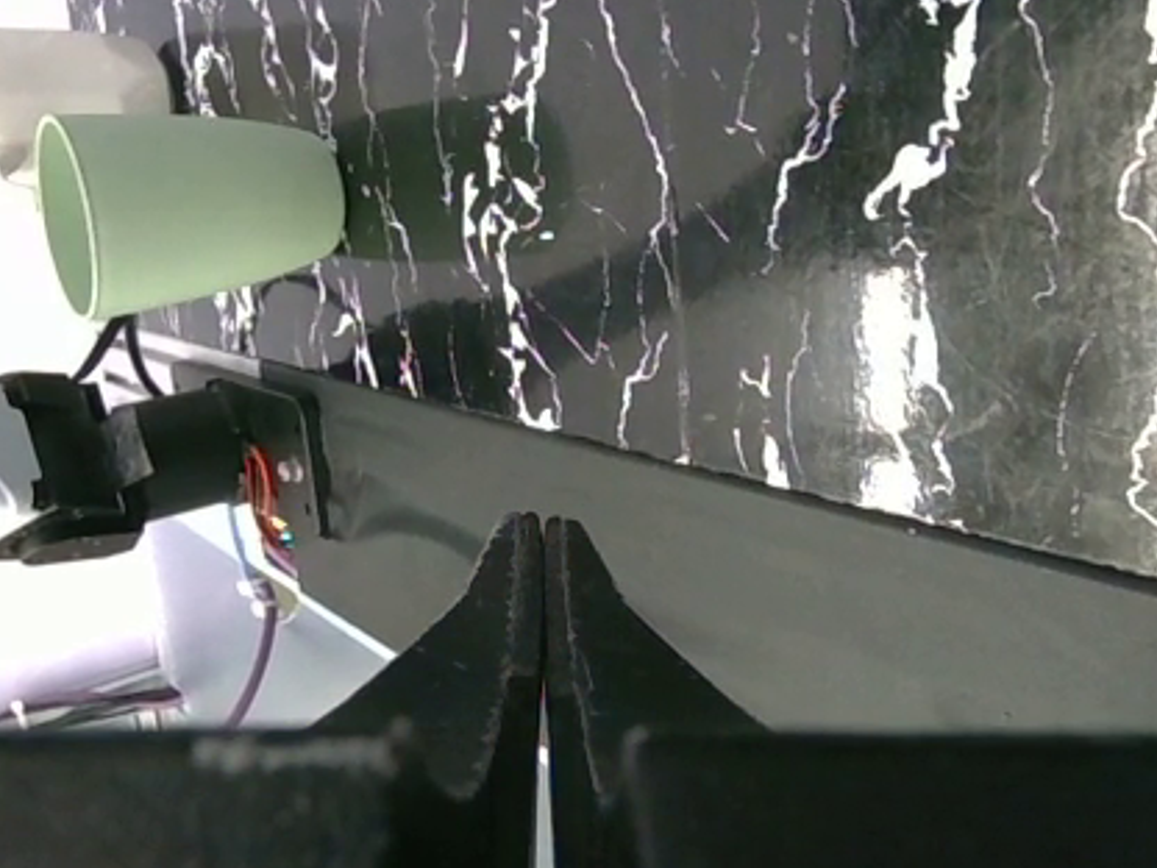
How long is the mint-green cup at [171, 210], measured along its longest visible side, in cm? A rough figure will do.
The physical length of the mint-green cup at [171, 210] comes to roughly 12 cm.

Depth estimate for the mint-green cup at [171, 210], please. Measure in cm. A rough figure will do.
The camera sees the mint-green cup at [171, 210] at a depth of 40 cm.

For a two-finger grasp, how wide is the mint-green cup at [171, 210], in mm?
The real width of the mint-green cup at [171, 210] is roughly 69 mm.

